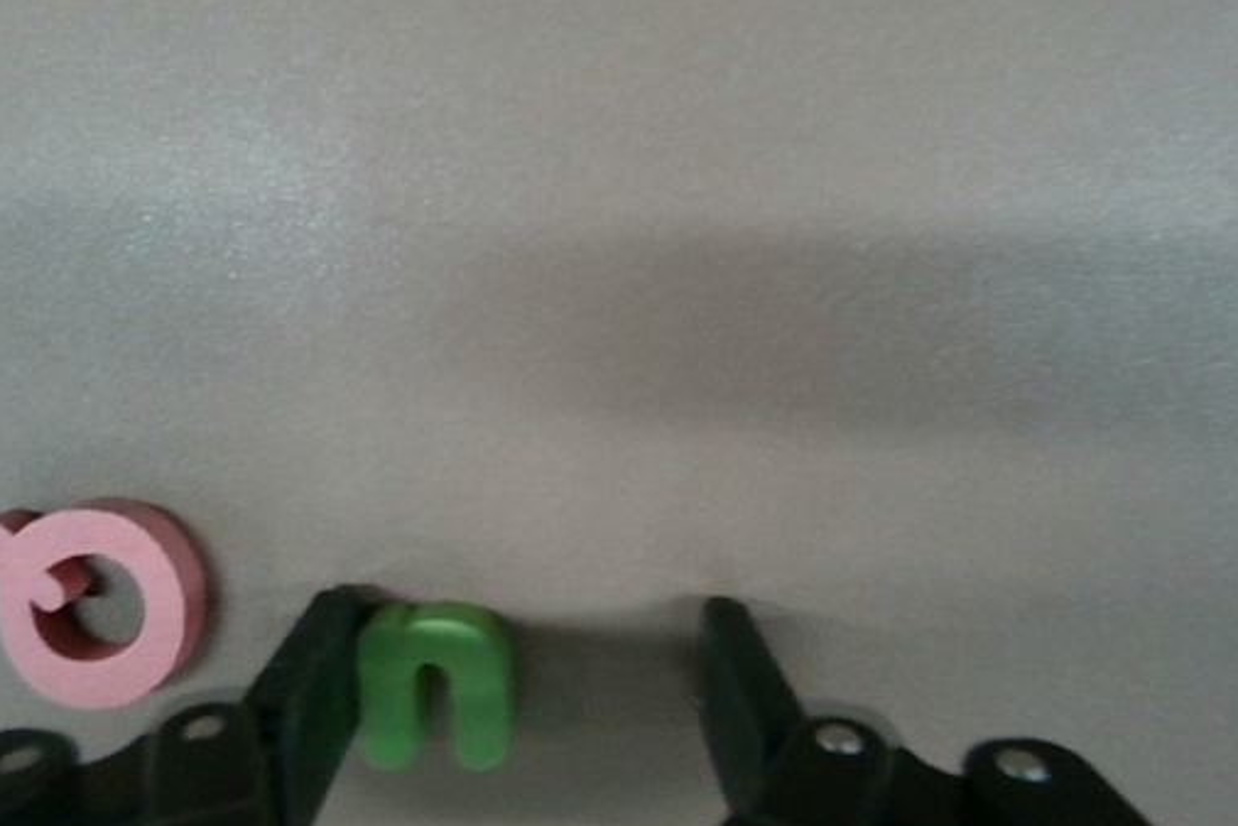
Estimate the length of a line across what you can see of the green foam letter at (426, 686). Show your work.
Physical size ≈ 2.4 cm
Edge pixels: (359, 686), (511, 686)
Apparent size = 511 - 359 = 152 px
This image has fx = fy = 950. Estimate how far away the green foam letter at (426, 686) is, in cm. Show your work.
Depth = focal length · physical size / apparent size = 950 · 2.4 / 152 = 15.0 cm
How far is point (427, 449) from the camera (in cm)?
15.4
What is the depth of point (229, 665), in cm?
15.8
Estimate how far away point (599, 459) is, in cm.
15.2
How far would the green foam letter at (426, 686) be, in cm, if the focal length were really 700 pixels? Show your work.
Depth = focal length · physical size / apparent size = 700 · 2.4 / 152 = 11.1 cm
